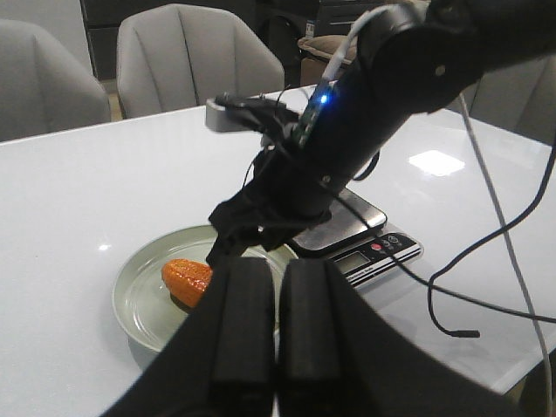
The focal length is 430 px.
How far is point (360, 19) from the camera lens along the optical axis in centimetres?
28.7

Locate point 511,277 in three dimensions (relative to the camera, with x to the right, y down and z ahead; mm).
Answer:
(276, 82, 514)

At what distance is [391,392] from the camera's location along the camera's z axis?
0.063 meters

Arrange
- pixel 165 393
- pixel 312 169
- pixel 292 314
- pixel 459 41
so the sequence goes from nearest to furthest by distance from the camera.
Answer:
1. pixel 165 393
2. pixel 292 314
3. pixel 459 41
4. pixel 312 169

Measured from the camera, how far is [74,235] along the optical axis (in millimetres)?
557

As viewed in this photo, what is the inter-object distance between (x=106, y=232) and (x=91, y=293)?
0.115m

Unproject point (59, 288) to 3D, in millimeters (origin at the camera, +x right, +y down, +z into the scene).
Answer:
(-238, 87, 476)

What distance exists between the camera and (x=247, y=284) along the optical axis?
9.9cm

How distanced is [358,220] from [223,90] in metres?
0.859

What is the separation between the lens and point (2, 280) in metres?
0.485

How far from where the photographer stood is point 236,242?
358mm

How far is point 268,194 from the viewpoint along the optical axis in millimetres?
333

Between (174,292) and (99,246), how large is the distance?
0.532 feet

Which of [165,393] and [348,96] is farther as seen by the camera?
[348,96]

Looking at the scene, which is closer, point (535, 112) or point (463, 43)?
point (463, 43)

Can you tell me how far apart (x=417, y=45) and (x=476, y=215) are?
43.5 cm

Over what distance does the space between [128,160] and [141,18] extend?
595 millimetres

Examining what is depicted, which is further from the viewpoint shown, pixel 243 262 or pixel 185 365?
pixel 243 262

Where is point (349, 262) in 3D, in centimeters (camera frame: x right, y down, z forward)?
(8.2, 6.1, 49.2)

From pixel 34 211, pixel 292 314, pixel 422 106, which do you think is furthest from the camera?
pixel 34 211

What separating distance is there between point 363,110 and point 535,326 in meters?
0.327

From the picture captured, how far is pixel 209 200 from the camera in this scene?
2.087ft

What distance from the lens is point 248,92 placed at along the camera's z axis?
4.156ft
